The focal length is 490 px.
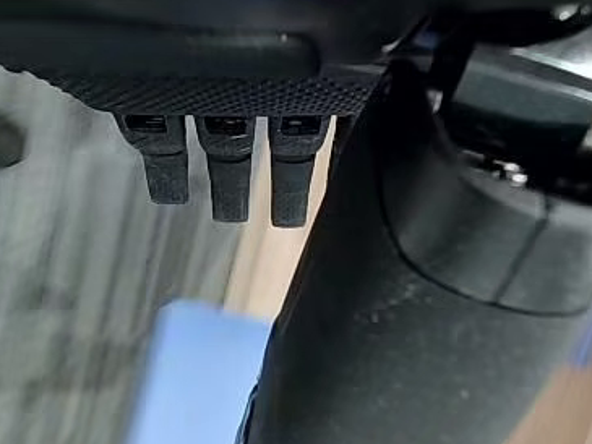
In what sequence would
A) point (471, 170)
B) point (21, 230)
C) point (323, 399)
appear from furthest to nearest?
point (21, 230)
point (323, 399)
point (471, 170)

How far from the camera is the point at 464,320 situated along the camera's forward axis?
61mm

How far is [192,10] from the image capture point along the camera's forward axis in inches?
2.00

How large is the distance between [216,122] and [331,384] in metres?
0.089

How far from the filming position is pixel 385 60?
6.3cm

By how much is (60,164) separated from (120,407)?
0.375 meters

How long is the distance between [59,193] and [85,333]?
0.198m

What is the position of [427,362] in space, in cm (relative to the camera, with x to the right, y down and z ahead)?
(1.7, 1.8, 6.5)

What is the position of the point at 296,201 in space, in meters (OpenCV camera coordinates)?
(0.000, -0.007, 0.167)

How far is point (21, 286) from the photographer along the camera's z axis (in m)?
0.587

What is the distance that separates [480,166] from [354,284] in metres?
0.022

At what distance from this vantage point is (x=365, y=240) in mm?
62

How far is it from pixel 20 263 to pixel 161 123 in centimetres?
54.2

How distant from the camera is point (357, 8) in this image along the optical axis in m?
0.051

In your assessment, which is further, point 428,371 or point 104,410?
point 104,410

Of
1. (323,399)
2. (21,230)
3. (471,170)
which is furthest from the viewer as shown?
(21,230)

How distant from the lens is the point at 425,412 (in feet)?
0.232

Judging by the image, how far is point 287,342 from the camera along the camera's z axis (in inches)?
3.12

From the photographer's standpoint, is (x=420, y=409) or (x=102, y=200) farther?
(x=102, y=200)

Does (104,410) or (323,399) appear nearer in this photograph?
(323,399)

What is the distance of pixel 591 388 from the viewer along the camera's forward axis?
621mm

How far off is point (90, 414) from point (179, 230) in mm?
287

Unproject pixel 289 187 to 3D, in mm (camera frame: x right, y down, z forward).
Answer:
(-2, -12, 162)
